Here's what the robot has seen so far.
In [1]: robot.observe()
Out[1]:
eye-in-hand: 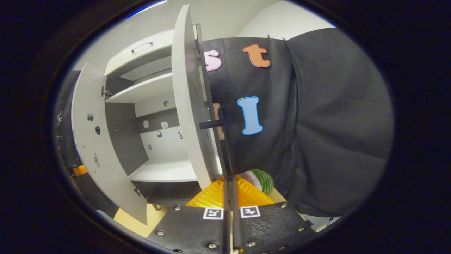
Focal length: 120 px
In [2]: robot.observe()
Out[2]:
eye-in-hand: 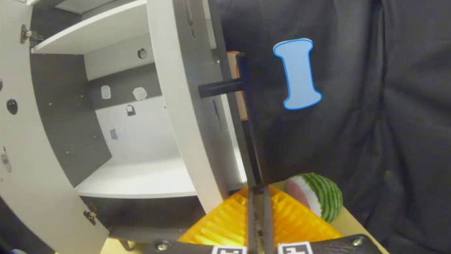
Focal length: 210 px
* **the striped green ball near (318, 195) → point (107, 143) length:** 69.0 cm.
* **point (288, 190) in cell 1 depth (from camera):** 83.4 cm.
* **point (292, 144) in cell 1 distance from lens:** 76.7 cm.
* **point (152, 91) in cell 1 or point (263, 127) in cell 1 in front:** Point (152, 91) in cell 1.
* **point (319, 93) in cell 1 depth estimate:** 50.9 cm.
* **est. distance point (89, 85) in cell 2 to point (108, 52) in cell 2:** 13.4 cm.
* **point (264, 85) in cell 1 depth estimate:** 71.3 cm.
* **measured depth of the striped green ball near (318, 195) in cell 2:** 53.3 cm.
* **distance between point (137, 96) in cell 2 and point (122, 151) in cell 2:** 22.2 cm.
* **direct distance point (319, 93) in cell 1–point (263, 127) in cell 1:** 48.7 cm.
